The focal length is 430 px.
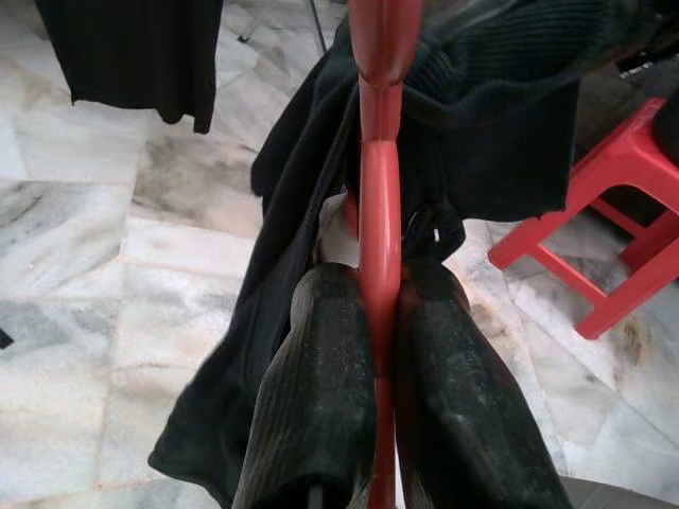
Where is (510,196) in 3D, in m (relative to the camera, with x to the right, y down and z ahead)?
(0.064, -0.022, 0.162)

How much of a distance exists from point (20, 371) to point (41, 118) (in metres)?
0.642

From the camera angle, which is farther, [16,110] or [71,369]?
[16,110]

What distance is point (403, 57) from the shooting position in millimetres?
81

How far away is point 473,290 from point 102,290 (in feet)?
2.746

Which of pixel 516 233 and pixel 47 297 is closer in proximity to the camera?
pixel 47 297

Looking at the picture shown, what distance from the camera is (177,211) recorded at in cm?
99.3

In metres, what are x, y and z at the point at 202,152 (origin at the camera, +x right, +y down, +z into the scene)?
(-0.367, -0.266, 1.103)

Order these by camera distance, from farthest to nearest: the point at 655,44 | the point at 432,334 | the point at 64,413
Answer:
1. the point at 64,413
2. the point at 655,44
3. the point at 432,334

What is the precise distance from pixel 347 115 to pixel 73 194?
3.412 ft

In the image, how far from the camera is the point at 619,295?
0.939 m

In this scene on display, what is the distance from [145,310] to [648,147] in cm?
104.4

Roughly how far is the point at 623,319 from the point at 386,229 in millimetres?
1257

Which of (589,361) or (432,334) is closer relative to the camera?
(432,334)

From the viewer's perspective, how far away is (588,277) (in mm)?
1140

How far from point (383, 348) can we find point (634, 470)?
1.113 meters

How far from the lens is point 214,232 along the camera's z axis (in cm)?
98.9

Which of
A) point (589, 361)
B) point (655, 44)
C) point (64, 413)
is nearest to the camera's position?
point (655, 44)

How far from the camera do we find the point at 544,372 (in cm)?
97.1

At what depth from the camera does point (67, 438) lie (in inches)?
27.98

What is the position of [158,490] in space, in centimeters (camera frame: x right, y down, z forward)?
(-31.1, 39.6, 70.9)

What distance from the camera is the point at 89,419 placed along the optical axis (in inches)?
28.85

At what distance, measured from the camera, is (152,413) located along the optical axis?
0.764m
